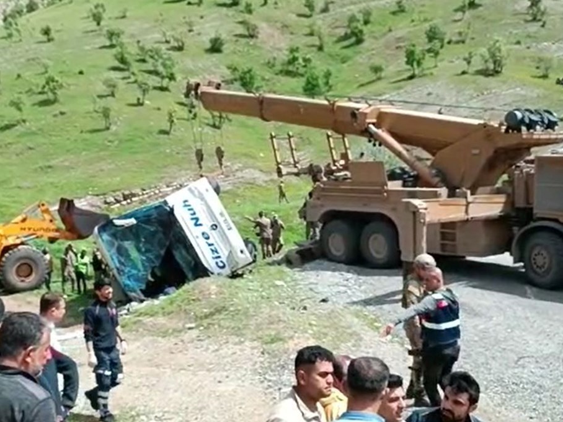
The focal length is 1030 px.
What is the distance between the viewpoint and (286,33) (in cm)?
6075

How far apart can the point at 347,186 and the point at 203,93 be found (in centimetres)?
547

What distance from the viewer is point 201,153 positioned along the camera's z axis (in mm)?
31385

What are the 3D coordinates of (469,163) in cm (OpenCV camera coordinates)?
(304, -76, 1664)

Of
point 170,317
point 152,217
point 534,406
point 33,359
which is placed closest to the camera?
point 33,359

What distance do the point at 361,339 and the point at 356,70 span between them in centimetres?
4129

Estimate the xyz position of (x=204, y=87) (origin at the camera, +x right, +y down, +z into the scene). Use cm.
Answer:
(-164, -263, 2177)

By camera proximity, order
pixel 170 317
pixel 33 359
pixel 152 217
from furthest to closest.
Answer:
pixel 152 217 > pixel 170 317 > pixel 33 359

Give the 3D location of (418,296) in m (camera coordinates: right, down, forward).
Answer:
(1.18, 0.73, 8.80)

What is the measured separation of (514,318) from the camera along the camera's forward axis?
13.4m

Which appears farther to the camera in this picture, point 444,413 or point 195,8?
point 195,8

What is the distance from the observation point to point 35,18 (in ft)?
228

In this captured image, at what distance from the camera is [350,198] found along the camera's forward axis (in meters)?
17.2

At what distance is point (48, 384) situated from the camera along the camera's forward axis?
22.1ft

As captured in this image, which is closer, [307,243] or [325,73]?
[307,243]

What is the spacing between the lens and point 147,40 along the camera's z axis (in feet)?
185

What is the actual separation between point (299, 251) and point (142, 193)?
15948mm

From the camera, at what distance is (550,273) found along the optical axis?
1502 cm

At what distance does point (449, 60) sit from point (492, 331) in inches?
1499

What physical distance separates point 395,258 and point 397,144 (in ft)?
7.18

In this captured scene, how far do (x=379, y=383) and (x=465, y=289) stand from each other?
35.6ft

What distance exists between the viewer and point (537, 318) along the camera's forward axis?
13.3m

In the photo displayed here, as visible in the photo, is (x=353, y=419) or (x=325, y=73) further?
(x=325, y=73)
